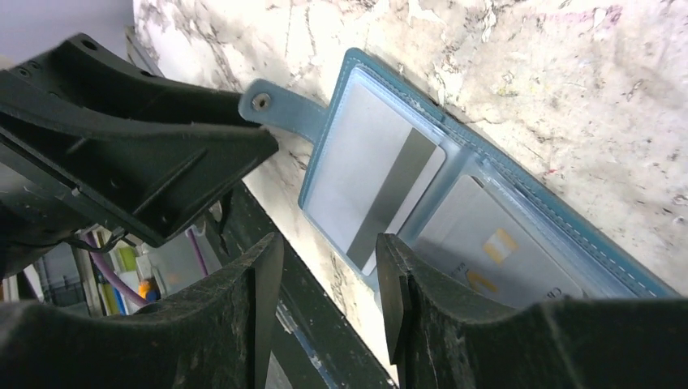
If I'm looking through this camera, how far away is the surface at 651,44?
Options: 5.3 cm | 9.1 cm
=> 9.1 cm
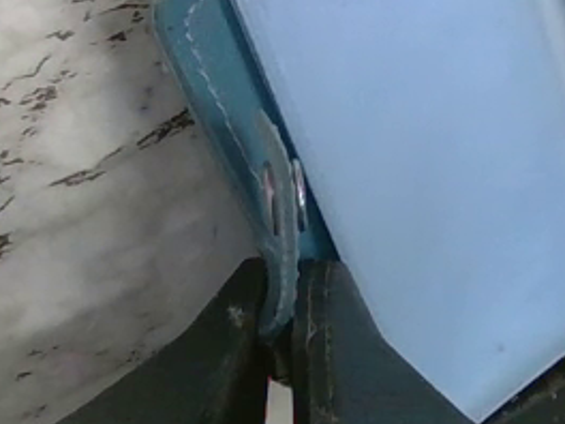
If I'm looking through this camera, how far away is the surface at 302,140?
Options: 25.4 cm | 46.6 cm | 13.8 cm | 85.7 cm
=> 13.8 cm
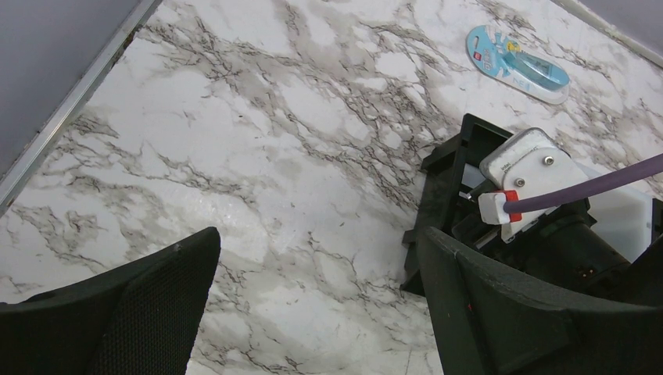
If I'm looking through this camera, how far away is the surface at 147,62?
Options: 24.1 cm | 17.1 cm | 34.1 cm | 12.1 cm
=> 34.1 cm
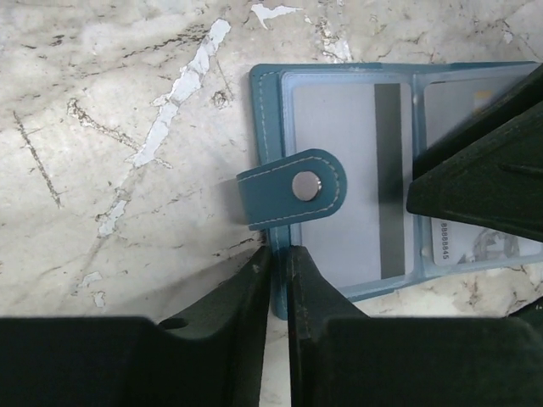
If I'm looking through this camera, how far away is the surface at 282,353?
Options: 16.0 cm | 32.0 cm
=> 16.0 cm
